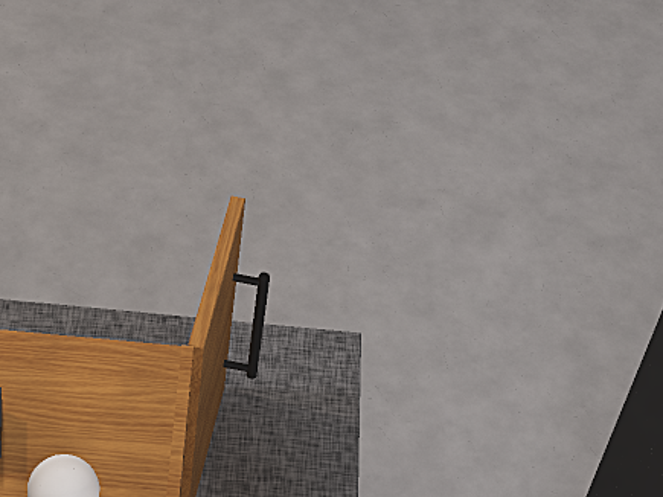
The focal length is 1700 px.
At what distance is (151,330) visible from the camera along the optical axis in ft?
6.151

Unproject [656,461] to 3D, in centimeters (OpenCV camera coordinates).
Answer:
(35.2, 23.0, 184.4)

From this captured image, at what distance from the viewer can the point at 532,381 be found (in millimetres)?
2850

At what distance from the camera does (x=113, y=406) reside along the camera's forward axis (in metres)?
1.431

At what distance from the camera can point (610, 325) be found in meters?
2.954

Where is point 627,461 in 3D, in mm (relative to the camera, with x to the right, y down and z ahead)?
(342, 246, 1967)

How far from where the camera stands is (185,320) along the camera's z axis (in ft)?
6.197

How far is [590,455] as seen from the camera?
276.2cm

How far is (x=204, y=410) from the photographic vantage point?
163.3 centimetres

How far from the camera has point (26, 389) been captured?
143.2 cm

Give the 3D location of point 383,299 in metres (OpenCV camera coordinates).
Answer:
(0.089, 0.088, 2.934)

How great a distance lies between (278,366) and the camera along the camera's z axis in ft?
6.106
